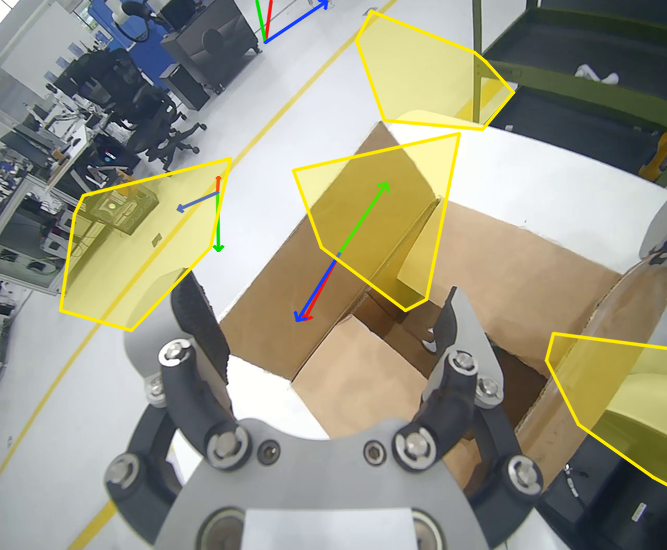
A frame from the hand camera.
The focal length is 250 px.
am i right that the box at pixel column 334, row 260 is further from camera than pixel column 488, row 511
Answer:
yes
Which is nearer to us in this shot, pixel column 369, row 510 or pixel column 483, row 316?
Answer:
pixel column 369, row 510
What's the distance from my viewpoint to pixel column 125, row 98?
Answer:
231.5 cm
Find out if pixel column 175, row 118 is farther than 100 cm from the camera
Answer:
yes
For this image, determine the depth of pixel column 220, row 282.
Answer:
160.6 cm
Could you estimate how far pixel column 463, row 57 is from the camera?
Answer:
148.1 cm
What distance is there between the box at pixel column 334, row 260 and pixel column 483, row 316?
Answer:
16.3 cm
